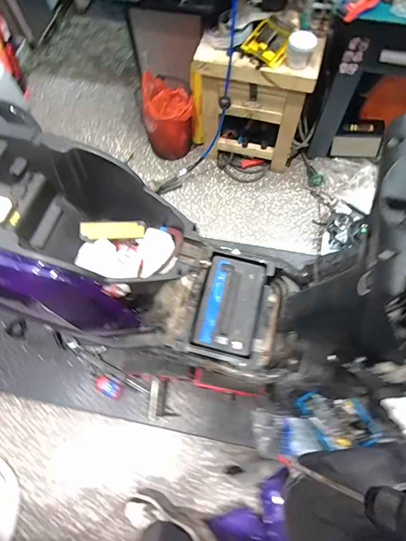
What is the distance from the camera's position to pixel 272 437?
42.79 inches

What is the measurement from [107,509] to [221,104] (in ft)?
5.16

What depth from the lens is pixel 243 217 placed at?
64.29 inches

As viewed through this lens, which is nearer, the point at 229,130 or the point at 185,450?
the point at 185,450

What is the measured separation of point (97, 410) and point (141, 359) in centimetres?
27.2

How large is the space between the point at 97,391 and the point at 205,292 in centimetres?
54.2

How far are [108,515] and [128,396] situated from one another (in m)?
0.41

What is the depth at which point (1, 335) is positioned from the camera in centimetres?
125.1

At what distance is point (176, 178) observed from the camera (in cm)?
167.1

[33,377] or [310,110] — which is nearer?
[33,377]

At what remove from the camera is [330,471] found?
0.75 m

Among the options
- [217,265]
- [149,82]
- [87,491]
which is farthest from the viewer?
[149,82]

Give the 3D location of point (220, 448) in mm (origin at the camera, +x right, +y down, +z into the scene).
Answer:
(67, 673, 1227)

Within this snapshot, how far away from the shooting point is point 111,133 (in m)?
1.81

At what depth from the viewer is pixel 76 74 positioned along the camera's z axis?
6.373 ft

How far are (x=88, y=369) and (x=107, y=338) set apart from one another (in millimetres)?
355

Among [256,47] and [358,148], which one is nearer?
[256,47]

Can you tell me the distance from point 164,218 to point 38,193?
0.31m

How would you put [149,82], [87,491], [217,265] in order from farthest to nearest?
[149,82]
[87,491]
[217,265]

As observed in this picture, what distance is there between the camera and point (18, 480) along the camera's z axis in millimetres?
1184

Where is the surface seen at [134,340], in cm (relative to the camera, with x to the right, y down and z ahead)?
(-19.3, 19.7, 91.6)

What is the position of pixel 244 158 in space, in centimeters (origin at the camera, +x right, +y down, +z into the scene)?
(21.6, -58.5, 168.7)

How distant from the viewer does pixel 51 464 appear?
1.21 meters
